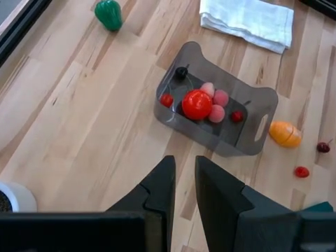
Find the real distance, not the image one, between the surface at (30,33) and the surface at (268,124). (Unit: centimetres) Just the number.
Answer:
45.8
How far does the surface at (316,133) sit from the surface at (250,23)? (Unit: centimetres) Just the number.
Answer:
29.5
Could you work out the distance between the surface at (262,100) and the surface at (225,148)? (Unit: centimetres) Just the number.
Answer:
12.5
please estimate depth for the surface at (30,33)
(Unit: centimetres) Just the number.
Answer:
41.5
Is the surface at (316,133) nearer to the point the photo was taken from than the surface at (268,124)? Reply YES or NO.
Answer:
NO
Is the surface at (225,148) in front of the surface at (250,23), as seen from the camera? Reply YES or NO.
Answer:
YES
